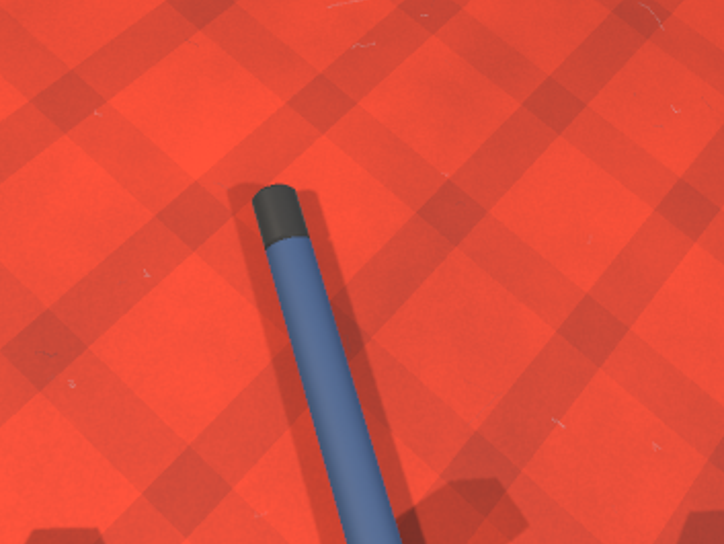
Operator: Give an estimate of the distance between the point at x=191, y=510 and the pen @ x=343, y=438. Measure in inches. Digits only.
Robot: 1.3
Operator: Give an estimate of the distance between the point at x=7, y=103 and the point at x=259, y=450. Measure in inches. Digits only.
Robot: 3.8
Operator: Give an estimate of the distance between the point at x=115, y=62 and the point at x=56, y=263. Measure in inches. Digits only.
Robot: 2.0
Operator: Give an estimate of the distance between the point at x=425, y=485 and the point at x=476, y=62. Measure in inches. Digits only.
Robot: 4.0
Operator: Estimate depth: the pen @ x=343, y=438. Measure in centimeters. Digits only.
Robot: 12.6
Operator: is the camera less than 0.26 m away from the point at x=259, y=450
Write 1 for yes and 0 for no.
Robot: 1
